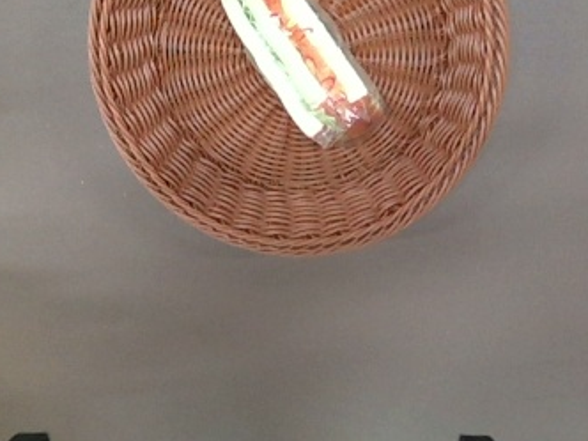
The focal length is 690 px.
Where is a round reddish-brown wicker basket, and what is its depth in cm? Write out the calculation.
Pixel: (167, 144)
Edges: (89, 38), (509, 38)
Apparent span = 509 - 89 = 420 px
Actual span ≈ 29.0 cm
Depth = focal length · actual span / apparent span = 690 · 29.0 / 420 = 47.6 cm
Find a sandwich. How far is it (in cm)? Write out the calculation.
Pixel: (303, 46)
Edges: (258, 72), (328, 23)
Apparent span = √((328 - 258)² + (72 - 23)²) = 85 px
Actual span ≈ 5.4 cm
Depth = focal length · actual span / apparent span = 690 · 5.4 / 85 = 43.8 cm
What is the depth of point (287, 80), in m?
0.431
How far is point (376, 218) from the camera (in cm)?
51.9
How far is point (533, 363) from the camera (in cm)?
60.9
